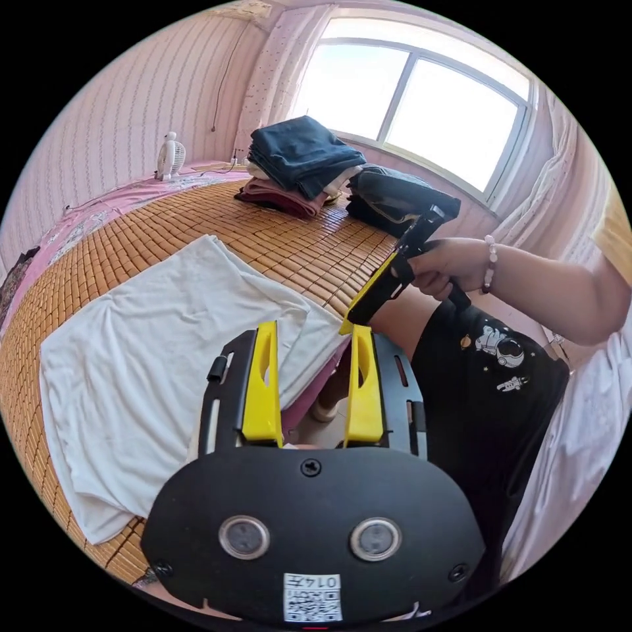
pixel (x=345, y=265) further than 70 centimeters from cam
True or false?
false

